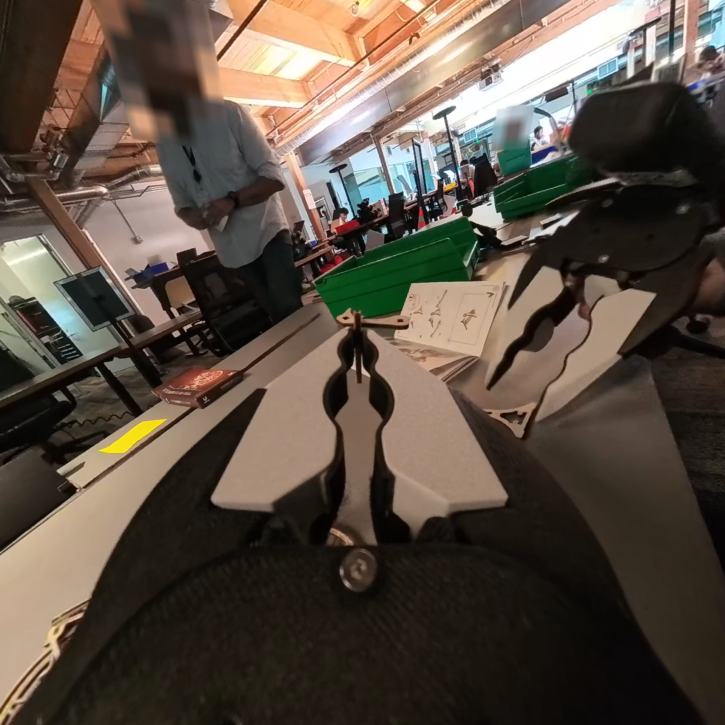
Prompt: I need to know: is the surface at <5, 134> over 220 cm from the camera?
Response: yes

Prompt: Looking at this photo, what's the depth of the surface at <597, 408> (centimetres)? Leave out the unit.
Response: 22.0

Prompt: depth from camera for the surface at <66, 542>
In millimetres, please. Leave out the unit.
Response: 312

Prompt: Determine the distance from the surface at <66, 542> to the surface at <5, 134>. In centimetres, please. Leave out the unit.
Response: 529.4

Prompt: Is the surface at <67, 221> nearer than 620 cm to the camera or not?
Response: yes

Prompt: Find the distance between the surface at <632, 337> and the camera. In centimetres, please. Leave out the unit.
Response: 18.2

